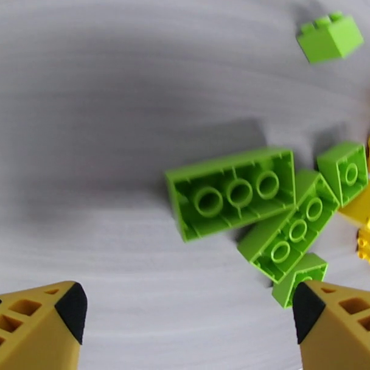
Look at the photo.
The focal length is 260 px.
Looking through the wrist camera, the vertical separation between the gripper's forward line and the lime green legos located at x=230, y=193 is 0.02 m up.
The lime green legos located at x=230, y=193 is positioned to the gripper's right.
Looking down the gripper's axis, the fingertips are behind the lime green legos located at x=230, y=193 by 0.05 m.
